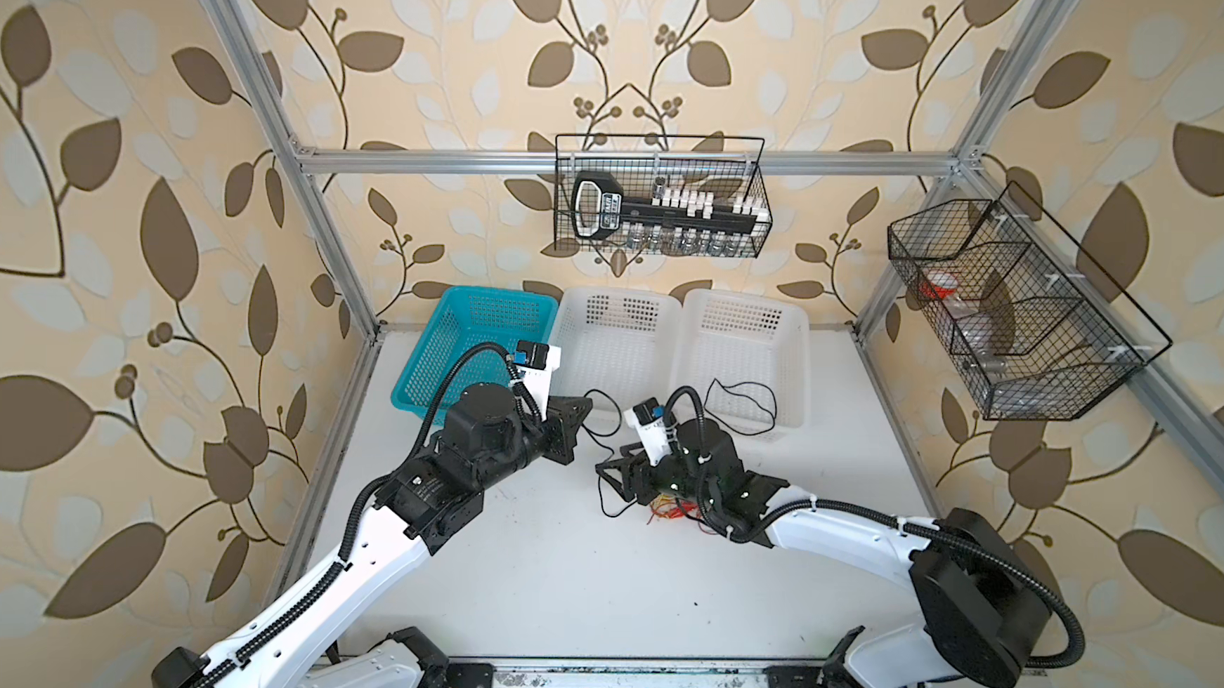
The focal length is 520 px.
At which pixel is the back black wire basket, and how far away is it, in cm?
(615, 194), 83.4 cm
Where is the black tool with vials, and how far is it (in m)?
(680, 219), 0.838 m
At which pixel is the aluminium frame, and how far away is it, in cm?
(327, 220), 102.8 cm
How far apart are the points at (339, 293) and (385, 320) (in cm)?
13.6
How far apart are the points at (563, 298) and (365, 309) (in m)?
0.471
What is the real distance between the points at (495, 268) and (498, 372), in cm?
22.8
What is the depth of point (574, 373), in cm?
113.9
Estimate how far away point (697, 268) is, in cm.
113.6
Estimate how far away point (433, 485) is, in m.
0.506
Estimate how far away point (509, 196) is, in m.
0.999
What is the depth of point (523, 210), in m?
1.020
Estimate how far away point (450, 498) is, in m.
0.495
